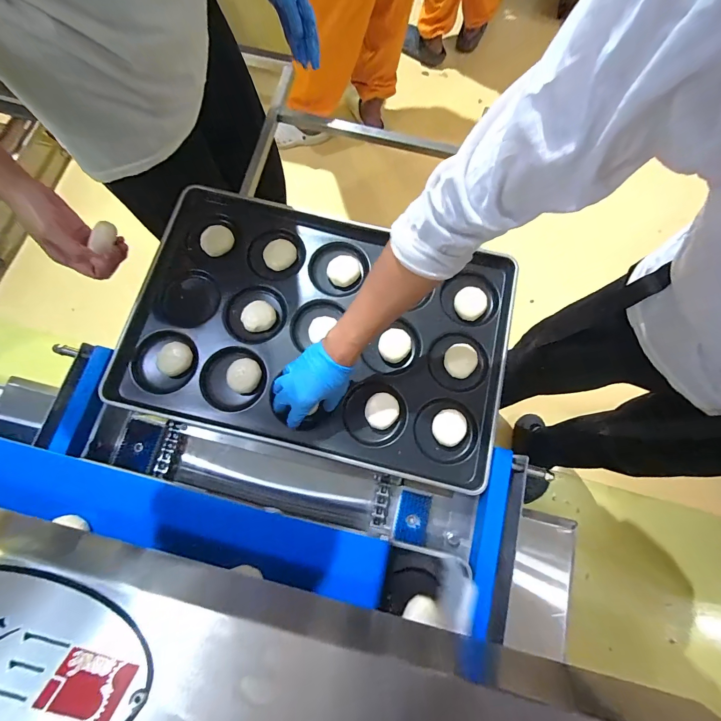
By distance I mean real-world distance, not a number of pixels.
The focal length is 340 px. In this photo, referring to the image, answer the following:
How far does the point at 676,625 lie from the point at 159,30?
6.864ft

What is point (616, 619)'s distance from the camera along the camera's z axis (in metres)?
1.226

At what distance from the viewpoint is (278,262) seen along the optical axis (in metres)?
0.619

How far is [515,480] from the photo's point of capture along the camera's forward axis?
519 mm

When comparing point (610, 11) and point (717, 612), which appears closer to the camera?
point (610, 11)

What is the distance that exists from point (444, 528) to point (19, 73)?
839 millimetres

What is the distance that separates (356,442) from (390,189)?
4.757ft

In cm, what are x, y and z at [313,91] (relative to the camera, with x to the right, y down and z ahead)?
(-18.2, -105.6, 134.7)

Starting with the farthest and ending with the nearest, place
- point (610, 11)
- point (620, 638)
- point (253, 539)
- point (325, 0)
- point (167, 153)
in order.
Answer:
point (620, 638)
point (325, 0)
point (167, 153)
point (253, 539)
point (610, 11)

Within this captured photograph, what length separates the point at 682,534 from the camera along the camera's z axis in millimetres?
1290

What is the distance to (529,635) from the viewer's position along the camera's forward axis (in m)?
1.309

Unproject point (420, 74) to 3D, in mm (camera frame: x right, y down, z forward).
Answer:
(307, -1461, 1755)

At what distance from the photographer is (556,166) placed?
0.794 feet

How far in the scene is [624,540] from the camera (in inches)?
50.28

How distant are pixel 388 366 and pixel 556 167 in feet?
1.224

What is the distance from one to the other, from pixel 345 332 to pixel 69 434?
0.424 metres

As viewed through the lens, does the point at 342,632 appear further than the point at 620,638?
No

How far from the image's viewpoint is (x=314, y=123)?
711mm

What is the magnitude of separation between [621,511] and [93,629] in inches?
63.50

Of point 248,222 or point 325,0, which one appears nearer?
point 248,222

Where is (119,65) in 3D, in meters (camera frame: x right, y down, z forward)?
(-0.305, -0.373, 0.434)

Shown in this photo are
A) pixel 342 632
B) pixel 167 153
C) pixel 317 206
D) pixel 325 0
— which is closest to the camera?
pixel 342 632

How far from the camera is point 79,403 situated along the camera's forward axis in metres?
0.509
